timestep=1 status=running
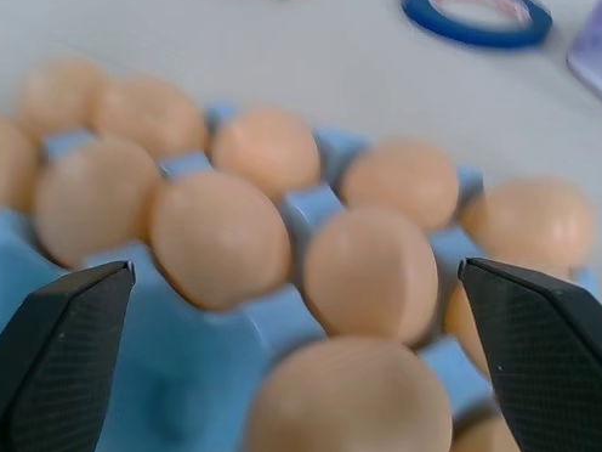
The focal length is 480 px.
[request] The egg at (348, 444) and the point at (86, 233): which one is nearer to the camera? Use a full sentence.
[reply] Looking at the egg at (348, 444) and the point at (86, 233), what sits nearer the lens is the egg at (348, 444).
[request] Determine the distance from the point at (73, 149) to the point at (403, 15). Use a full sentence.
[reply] As the crow flies, the point at (73, 149) to the point at (403, 15) is 334 mm.
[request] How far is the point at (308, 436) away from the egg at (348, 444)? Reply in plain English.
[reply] Straight-line distance, the point at (308, 436) to the egg at (348, 444): 9 mm.
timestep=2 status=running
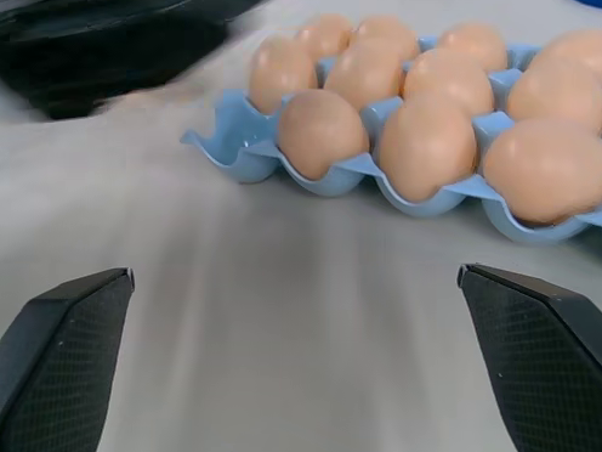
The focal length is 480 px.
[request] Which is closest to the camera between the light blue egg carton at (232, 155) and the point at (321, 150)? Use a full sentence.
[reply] Between the light blue egg carton at (232, 155) and the point at (321, 150), the lens is nearest to the point at (321, 150).
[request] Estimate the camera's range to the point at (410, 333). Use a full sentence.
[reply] The distance from the camera to the point at (410, 333) is 183 mm.
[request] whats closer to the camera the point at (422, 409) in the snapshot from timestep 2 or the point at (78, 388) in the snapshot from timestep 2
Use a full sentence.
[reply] Of the point at (422, 409) in the snapshot from timestep 2 and the point at (78, 388) in the snapshot from timestep 2, the shallower in depth is the point at (78, 388) in the snapshot from timestep 2.
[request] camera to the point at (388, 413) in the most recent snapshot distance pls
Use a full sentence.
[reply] The point at (388, 413) in the most recent snapshot has a depth from the camera of 159 mm.
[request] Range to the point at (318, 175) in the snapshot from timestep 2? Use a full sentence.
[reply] The camera sees the point at (318, 175) in the snapshot from timestep 2 at a depth of 244 mm.
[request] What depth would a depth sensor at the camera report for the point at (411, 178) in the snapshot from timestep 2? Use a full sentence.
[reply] Along the camera's viewing axis, the point at (411, 178) in the snapshot from timestep 2 is 222 mm out.
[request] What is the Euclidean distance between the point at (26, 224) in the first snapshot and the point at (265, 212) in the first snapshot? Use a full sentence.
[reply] Between the point at (26, 224) in the first snapshot and the point at (265, 212) in the first snapshot, the distance is 86 mm.
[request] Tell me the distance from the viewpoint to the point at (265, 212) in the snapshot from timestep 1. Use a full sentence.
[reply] The camera sees the point at (265, 212) in the snapshot from timestep 1 at a depth of 168 mm.
